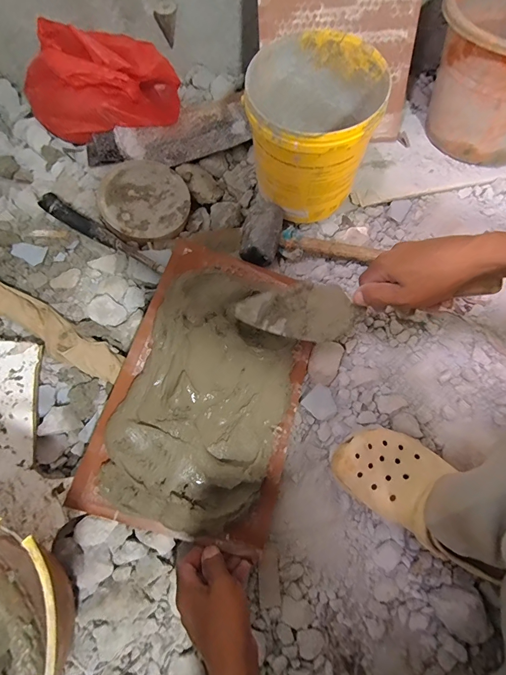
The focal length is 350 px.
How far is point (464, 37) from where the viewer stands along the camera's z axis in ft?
1.679

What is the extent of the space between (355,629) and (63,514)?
0.400 meters

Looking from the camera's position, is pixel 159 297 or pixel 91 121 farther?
pixel 91 121

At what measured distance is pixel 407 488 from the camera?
1.476 feet

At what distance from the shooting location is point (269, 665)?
444 millimetres

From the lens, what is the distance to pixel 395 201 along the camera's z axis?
2.093 ft

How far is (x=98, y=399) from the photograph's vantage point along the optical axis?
49.8 centimetres

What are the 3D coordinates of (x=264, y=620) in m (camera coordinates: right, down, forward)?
(0.015, 0.366, 0.459)

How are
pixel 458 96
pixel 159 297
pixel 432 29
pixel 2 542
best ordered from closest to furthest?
1. pixel 2 542
2. pixel 159 297
3. pixel 458 96
4. pixel 432 29

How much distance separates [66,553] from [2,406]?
0.654ft

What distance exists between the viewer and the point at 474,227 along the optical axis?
639mm

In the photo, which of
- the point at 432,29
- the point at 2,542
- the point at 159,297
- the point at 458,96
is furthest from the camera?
the point at 432,29

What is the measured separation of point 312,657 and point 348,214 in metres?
0.665

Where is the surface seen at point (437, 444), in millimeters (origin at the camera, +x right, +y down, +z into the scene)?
(272, 158, 523)

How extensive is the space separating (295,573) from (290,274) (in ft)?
1.467

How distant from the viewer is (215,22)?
0.679 meters

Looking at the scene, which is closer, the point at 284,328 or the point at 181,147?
the point at 284,328

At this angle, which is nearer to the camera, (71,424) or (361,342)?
(71,424)

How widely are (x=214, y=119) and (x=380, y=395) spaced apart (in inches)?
23.73

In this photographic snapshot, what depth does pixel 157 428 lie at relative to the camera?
0.460m

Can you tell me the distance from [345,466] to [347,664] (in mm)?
247

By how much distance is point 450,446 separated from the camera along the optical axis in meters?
0.520

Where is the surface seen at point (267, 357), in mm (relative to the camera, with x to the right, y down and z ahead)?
(20, 29, 512)
